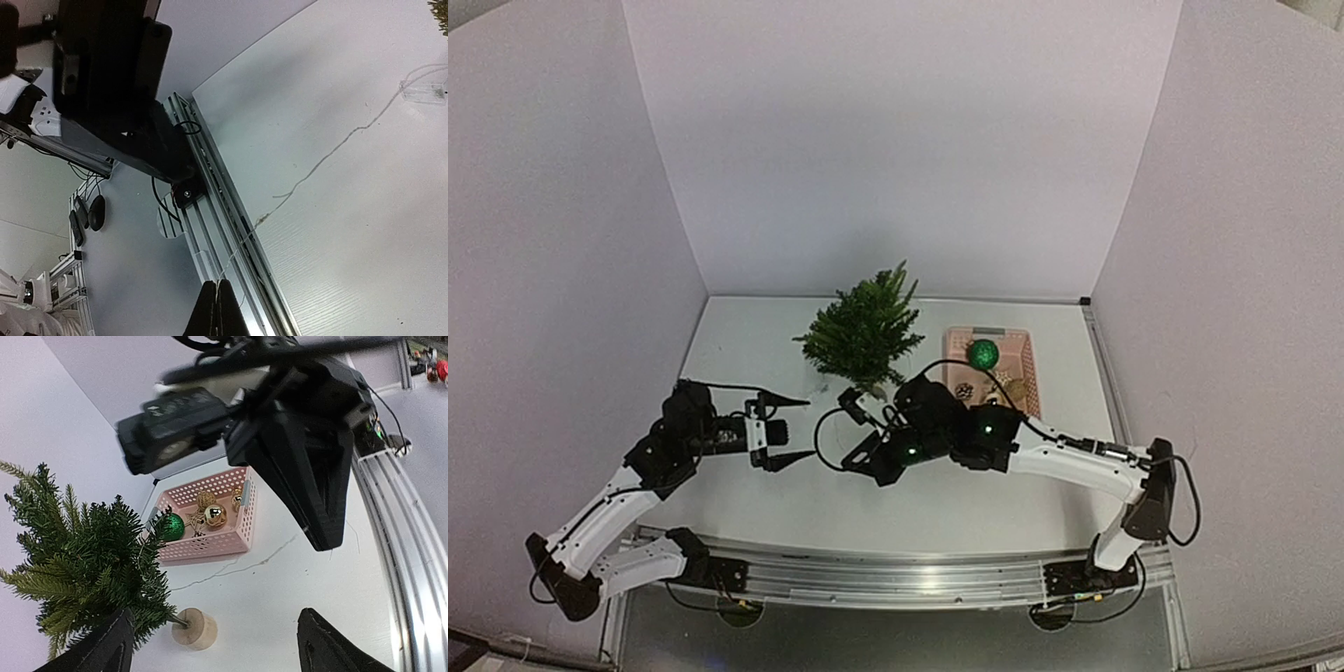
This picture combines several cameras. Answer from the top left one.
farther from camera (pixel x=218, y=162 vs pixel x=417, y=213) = Pixel x=218, y=162
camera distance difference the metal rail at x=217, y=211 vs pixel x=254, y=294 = 93 mm
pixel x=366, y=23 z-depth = 381 mm
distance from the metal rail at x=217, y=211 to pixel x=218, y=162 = 100 mm
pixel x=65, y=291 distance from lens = 617 mm
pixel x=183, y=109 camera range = 583 mm
